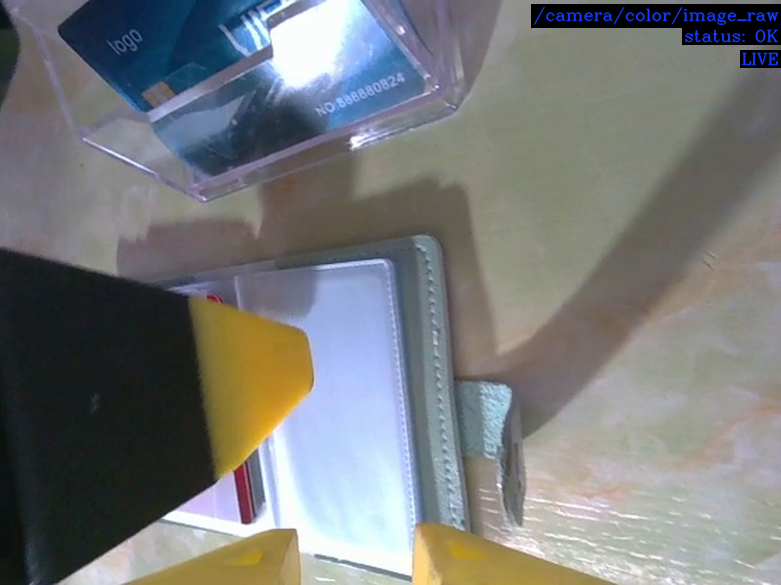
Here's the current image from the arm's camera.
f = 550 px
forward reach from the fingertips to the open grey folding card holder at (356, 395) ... 74 mm
